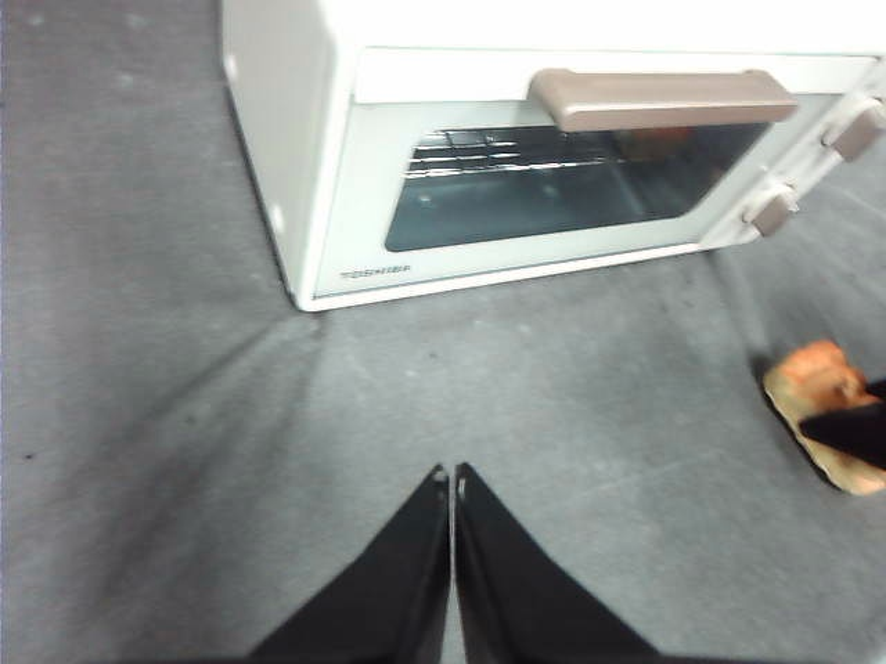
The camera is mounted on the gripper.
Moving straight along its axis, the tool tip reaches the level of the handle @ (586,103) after 14.8 cm.
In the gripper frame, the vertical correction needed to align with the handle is 7.0 cm up.
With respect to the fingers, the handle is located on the right.
